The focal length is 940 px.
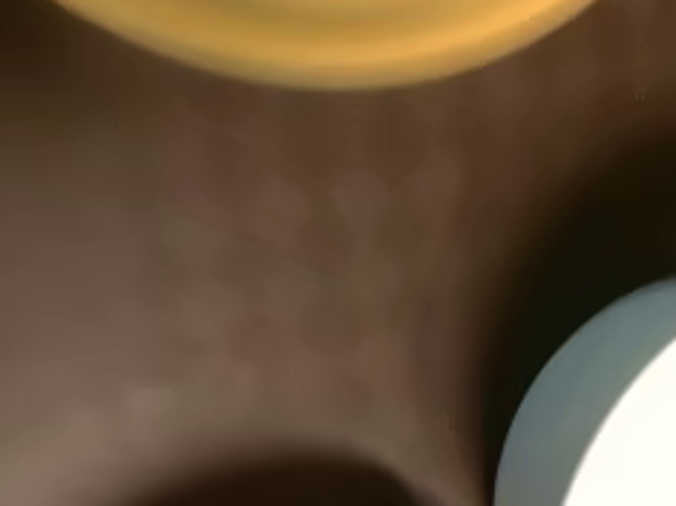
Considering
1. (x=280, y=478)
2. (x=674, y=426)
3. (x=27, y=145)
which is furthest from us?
(x=674, y=426)

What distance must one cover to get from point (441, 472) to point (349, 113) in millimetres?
86

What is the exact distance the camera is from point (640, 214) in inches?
8.88

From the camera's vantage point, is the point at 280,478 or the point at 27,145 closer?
the point at 27,145

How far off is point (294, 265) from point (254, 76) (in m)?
0.039

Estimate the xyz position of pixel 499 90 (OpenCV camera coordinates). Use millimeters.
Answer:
(35, -35, 209)

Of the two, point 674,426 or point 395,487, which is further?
point 674,426

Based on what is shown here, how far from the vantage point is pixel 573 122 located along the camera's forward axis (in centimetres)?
21.6

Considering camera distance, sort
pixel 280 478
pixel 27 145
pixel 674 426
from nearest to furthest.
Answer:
pixel 27 145
pixel 280 478
pixel 674 426

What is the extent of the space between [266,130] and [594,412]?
0.089 metres

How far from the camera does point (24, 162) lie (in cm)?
18.0

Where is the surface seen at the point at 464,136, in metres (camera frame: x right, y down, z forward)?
(0.028, -0.025, 0.208)

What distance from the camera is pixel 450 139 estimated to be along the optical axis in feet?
0.679

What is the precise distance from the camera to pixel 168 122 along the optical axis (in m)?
0.187

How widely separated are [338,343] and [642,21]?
0.101 meters

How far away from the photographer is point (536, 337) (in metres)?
0.221

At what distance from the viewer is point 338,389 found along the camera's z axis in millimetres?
207

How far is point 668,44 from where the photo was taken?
221mm

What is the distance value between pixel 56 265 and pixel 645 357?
0.395 ft

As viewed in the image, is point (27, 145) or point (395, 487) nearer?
point (27, 145)

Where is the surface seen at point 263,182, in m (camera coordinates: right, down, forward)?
(-0.015, -0.014, 0.195)

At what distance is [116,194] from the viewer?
0.610 ft

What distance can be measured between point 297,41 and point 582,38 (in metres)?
0.070
